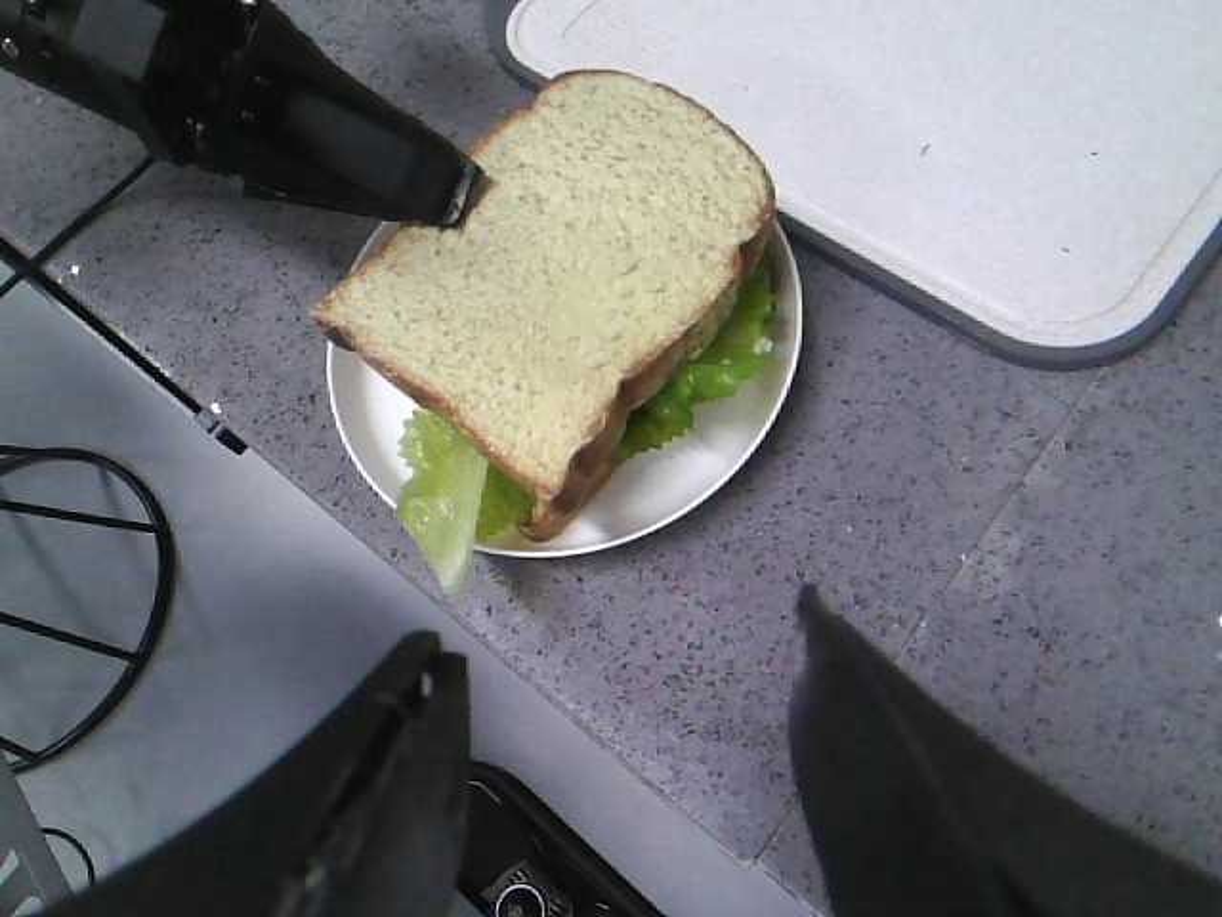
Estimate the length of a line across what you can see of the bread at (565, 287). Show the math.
Physical span ≈ 14.1 cm
Endpoints: (442, 414), (724, 124)
Apparent span = √((724 − 442)² + (414 − 124)²) = 405 px
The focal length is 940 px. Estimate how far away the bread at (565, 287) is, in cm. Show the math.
Depth = focal length × physical span ÷ apparent span = 940 × 14.1 ÷ 405 = 32.7 cm
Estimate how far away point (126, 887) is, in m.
0.07
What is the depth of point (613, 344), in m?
0.29
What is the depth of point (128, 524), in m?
1.26
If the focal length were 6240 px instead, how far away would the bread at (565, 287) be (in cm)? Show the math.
Depth = focal length × physical span ÷ apparent span = 6240 × 14.1 ÷ 405 = 217.2 cm
